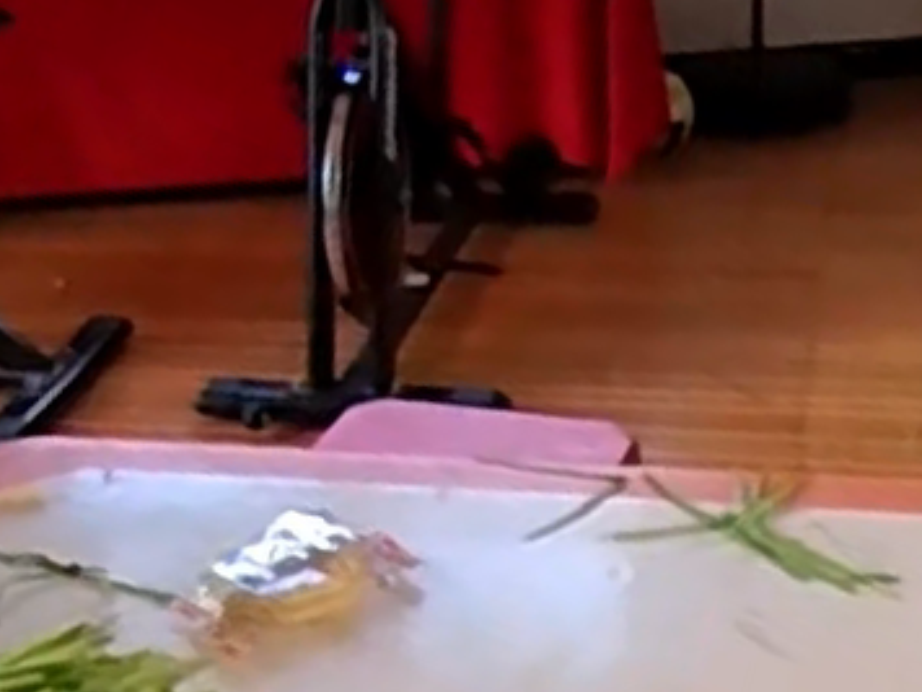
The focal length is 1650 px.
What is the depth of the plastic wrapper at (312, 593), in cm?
75.2
